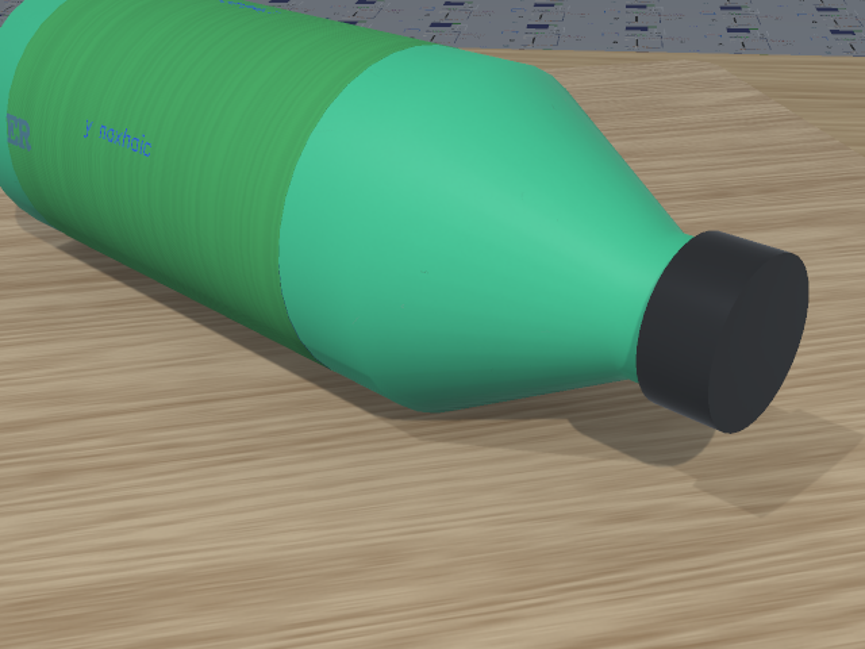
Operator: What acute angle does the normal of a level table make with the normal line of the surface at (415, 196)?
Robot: approx. 57°
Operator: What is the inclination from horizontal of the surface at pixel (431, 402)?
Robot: approx. 48°
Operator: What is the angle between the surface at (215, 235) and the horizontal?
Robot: approx. 88°
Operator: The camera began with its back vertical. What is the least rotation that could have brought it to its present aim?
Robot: approx. 28°
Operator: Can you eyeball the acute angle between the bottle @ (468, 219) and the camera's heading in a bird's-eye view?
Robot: approx. 45°
